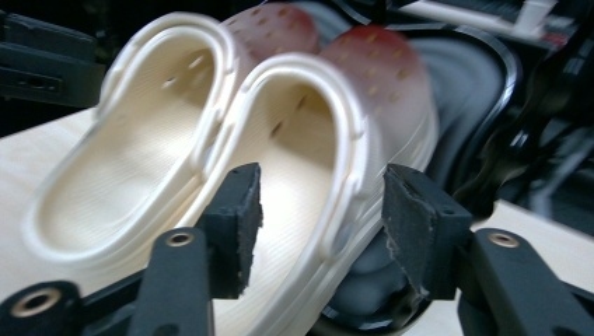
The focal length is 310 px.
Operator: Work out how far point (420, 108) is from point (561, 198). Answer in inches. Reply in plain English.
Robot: The Euclidean distance from point (420, 108) to point (561, 198) measures 73.9 inches.
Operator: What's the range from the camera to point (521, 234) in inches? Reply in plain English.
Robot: The range from the camera to point (521, 234) is 16.3 inches.
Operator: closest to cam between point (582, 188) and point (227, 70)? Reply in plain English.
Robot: Comparing point (582, 188) with point (227, 70), the nearer to the camera is point (227, 70).
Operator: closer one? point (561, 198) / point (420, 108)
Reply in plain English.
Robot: Between point (561, 198) and point (420, 108), the one that comes first in depth is point (420, 108).
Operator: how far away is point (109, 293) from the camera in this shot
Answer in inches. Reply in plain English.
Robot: The image puts point (109, 293) at a depth of 2.4 inches.
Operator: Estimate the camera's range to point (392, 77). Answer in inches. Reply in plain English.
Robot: The z-distance from the camera to point (392, 77) is 7.9 inches.
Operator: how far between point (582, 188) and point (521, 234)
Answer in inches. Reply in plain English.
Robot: From point (582, 188) to point (521, 234) it is 69.4 inches.
